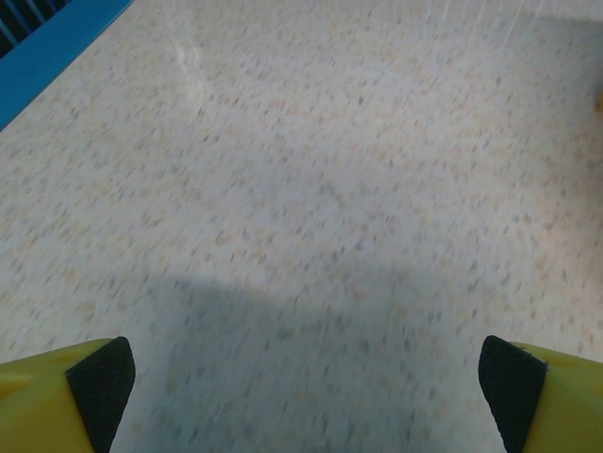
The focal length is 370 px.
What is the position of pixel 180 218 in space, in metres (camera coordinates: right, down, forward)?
(-0.063, -0.004, 0.190)

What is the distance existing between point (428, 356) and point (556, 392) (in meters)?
0.082

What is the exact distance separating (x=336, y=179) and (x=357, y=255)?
0.157 feet

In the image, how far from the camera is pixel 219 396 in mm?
141

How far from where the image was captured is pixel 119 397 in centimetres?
8.7

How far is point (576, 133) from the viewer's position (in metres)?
0.213

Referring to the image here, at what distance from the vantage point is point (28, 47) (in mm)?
304

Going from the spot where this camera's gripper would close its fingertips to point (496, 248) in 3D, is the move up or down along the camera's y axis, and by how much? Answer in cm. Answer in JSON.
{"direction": "up", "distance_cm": 2.3}

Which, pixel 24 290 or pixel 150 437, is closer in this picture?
pixel 150 437

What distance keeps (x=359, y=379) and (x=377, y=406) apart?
1.1 centimetres

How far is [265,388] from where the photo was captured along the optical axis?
0.467ft

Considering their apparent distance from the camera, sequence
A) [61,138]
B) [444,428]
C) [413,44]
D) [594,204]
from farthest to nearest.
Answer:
[413,44], [61,138], [594,204], [444,428]

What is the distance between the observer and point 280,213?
0.189 meters

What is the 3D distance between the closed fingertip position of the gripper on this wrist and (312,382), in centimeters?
5.7

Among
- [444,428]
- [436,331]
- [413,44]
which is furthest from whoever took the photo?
[413,44]

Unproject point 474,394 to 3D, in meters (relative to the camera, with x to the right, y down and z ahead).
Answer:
(0.066, 0.064, 0.138)

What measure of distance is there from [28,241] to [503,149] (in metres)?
0.261

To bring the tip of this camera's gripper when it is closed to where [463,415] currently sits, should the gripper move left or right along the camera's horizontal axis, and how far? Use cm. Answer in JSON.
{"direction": "right", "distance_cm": 5.9}

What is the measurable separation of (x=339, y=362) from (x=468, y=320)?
0.058 meters

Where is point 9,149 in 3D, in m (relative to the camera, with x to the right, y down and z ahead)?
(-0.180, -0.047, 0.224)

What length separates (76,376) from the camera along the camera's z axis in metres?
0.071

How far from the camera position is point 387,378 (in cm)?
14.3

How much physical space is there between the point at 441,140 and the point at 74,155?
0.219 meters

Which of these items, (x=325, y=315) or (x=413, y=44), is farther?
(x=413, y=44)

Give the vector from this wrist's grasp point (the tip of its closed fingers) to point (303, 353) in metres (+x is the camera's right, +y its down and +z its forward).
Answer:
(0.000, 0.018, 0.056)

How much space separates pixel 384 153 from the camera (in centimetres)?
21.0
